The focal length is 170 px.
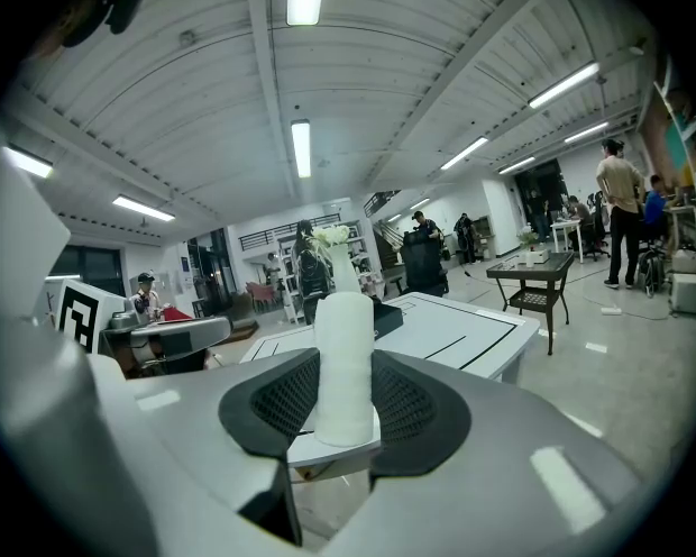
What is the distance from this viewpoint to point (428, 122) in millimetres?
1975

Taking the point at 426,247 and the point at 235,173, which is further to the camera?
the point at 235,173

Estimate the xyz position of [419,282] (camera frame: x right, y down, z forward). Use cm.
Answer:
(90.3, 5.5, 205.1)

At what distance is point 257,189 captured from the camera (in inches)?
114.70

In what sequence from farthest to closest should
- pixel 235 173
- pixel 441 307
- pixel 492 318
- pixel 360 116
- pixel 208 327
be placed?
pixel 235 173, pixel 360 116, pixel 441 307, pixel 492 318, pixel 208 327

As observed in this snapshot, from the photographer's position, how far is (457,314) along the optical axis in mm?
467

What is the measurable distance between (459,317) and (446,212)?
5.445 metres

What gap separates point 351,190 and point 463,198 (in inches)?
132.55

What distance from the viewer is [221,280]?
4.610 metres

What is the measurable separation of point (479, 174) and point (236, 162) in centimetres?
580.7

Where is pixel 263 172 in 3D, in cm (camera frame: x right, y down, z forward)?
(-147.6, -182.7, 244.0)

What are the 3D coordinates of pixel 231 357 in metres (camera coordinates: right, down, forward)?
(-1.936, 1.346, 2.380)

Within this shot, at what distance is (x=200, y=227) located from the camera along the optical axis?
3284 millimetres

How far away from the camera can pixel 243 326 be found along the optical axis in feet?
12.076

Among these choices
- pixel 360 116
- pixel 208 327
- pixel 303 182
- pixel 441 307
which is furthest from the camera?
pixel 303 182

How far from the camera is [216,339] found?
14.7 centimetres

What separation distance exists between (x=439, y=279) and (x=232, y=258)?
16.657 ft

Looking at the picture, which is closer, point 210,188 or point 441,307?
point 441,307

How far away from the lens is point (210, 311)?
4.550 meters

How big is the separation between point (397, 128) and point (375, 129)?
0.390m

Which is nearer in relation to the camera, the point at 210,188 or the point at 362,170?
the point at 210,188

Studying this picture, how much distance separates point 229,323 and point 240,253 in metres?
5.140

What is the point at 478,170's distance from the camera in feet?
11.686
